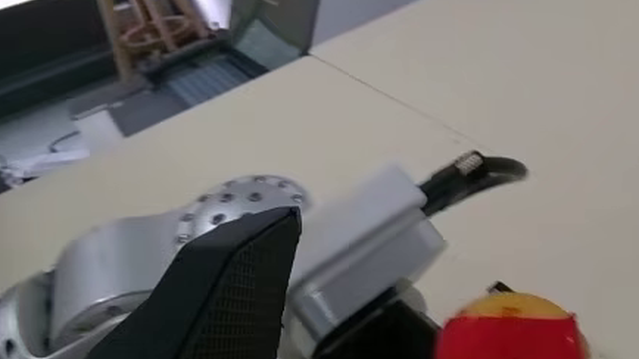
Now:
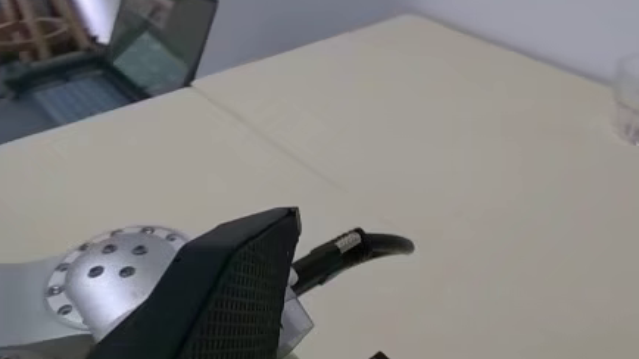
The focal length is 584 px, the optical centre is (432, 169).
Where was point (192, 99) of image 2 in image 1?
[311, 66]
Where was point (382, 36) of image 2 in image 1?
out of view
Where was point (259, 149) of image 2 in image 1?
[383, 108]
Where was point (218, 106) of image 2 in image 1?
[338, 71]
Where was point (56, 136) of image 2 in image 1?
[192, 115]
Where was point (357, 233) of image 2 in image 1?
moved
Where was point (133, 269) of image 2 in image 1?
hidden
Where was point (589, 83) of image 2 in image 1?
out of view
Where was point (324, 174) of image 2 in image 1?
[453, 127]
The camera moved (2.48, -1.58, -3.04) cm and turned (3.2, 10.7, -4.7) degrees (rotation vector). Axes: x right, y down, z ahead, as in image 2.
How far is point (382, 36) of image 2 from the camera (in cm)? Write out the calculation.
Same point in image 1: out of view, so can't triangulate
Depth by eye ≈ 81.8 cm
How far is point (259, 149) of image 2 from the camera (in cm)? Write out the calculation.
Same point in image 1: (383, 108)
Lens distortion: small
Without the rotation = (383, 108) rotated by (-3.2, -10.7, 4.7) degrees = (275, 131)
Parallax in y = 131 - 149 = -18 px
Pixels from centre = 131 - 169 = -38 px
Depth = (focal length · move down - pixels from centre · move ahead) / parallax = (584 · (-1.58) - (-38) · (-3.04)) / (-18) = (-922.72 - 115.52) / (-18) = -1038.24 / (-18) = 57.7 cm
